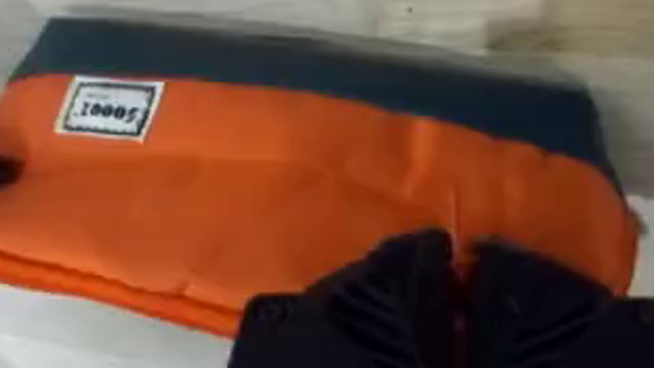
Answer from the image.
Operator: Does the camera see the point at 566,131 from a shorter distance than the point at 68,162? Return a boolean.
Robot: True
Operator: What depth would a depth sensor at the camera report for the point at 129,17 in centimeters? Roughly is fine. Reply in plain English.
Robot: It's about 30 cm away.
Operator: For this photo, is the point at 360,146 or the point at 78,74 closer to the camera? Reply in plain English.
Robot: The point at 360,146, I think.
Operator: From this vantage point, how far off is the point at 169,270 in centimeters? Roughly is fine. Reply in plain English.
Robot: 23 cm or so.
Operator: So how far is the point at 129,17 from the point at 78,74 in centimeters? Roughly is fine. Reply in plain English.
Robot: ~3 cm
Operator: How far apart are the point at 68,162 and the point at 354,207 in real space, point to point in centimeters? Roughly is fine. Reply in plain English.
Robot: My estimate is 10 cm.
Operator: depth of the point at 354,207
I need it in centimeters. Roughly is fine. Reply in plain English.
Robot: Estimated at 22 cm.
